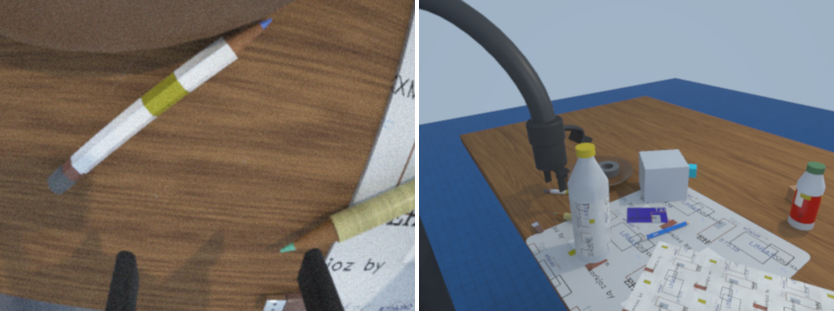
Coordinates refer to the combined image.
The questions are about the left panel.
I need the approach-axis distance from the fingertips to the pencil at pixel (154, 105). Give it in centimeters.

About 4.0 centimeters

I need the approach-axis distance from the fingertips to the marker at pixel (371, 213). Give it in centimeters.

About 3.5 centimeters

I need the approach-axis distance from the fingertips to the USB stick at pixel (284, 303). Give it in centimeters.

About 3.9 centimeters

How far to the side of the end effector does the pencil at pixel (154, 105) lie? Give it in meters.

Left by 0.022 meters

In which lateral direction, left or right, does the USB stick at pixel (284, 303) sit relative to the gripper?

Right

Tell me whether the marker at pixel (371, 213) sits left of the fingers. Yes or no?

No

